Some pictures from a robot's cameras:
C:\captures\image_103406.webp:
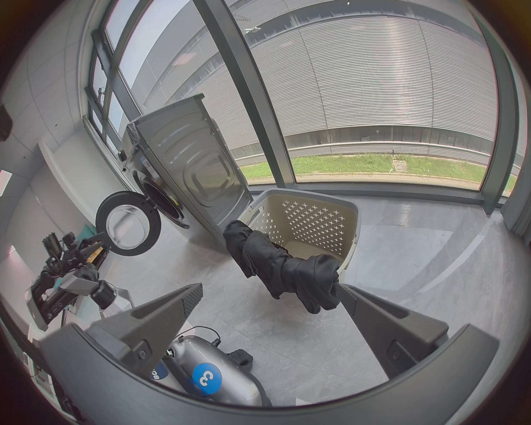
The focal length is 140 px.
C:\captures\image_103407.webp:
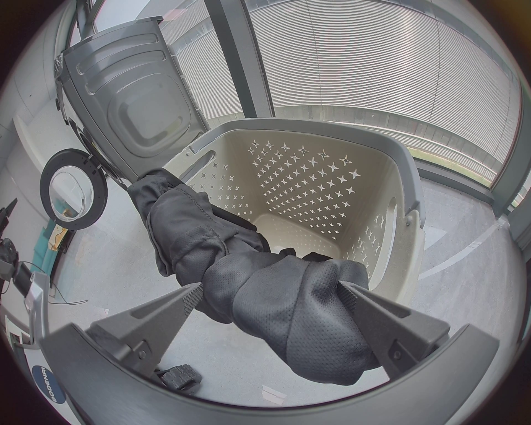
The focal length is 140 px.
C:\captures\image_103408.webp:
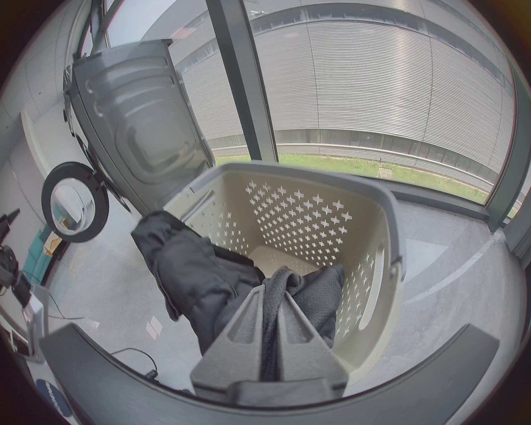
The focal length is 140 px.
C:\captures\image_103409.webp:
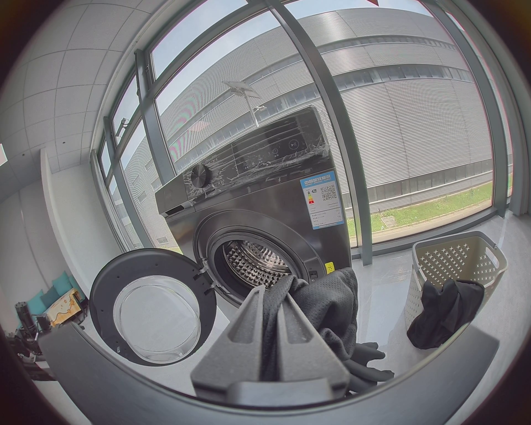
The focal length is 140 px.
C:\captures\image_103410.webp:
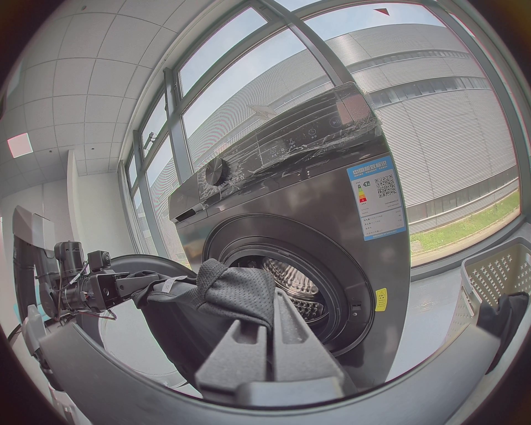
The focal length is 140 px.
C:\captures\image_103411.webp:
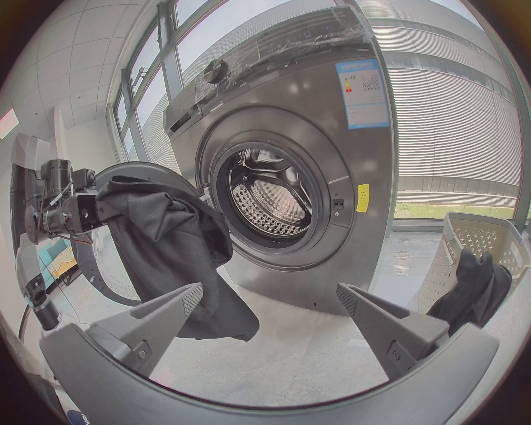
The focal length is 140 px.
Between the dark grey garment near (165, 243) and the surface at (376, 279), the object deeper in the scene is the surface at (376, 279).
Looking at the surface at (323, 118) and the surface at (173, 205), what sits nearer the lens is the surface at (173, 205).
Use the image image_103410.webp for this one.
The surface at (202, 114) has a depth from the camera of 1195 mm.
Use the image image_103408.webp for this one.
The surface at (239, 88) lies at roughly 453 mm from the camera.
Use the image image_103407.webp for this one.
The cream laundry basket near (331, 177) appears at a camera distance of 245 mm.
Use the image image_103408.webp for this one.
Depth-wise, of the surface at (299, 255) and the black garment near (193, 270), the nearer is the black garment near (193, 270).
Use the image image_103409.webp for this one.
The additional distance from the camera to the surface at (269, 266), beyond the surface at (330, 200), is 405 mm.
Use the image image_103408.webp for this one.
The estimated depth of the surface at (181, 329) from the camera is 372 mm.
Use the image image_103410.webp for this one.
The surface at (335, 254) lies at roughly 217 mm from the camera.
